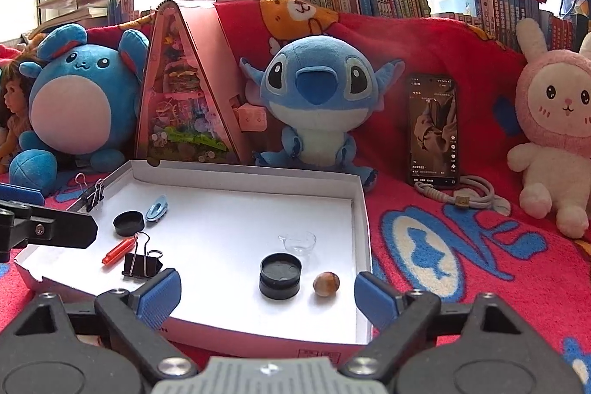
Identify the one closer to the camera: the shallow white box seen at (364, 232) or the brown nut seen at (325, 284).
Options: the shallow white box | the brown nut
the brown nut
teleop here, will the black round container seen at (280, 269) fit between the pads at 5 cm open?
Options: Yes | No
Yes
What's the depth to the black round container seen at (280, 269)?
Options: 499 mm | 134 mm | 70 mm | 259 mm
259 mm
